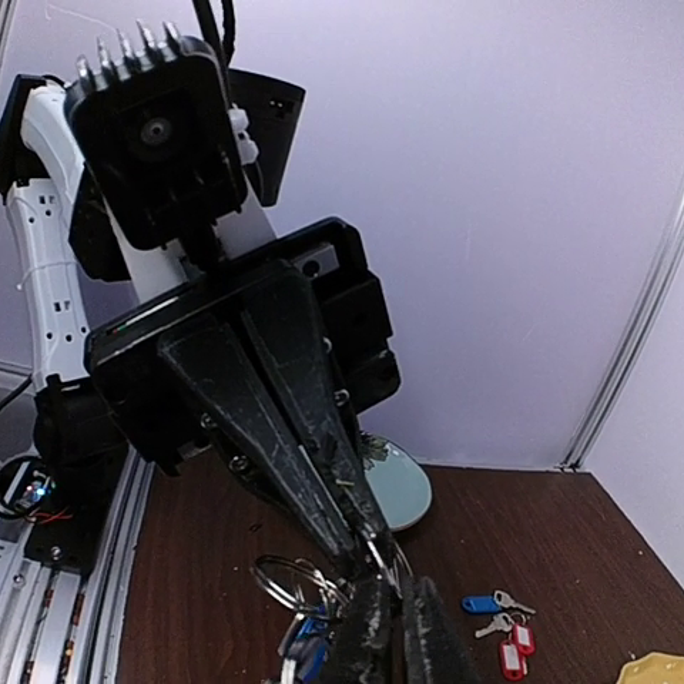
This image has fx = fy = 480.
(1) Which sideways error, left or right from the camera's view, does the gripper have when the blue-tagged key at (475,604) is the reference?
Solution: left
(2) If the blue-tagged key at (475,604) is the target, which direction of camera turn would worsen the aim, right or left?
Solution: left
